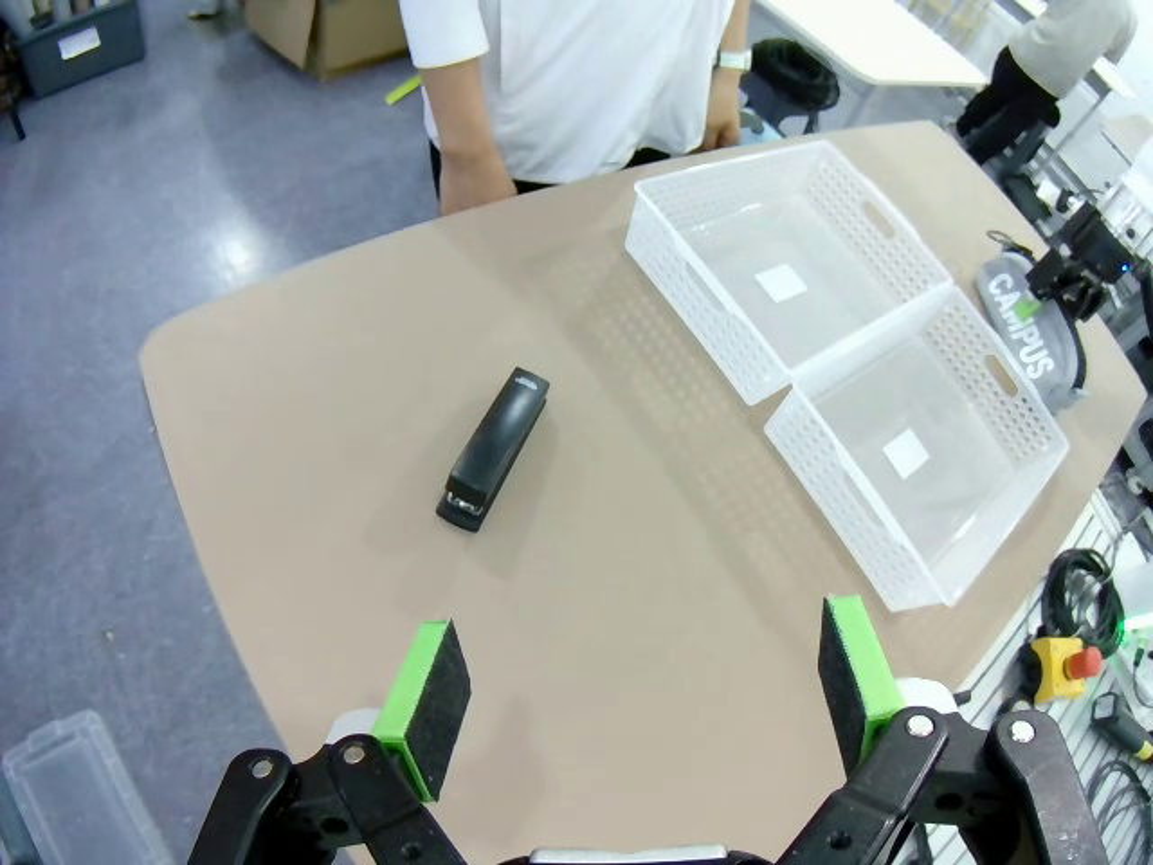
Which one is less deep in the scene, the pouch or the stapler? Reply in plain English.
Between the pouch and the stapler, the one that comes first in depth is the stapler.
The length of the stapler is what (cm)? Reply in plain English.
Measured along its longest side, the stapler is about 12.0 centimetres.
Determine whether the stapler is narrower than 8 centimetres. Reply YES or NO.
YES.
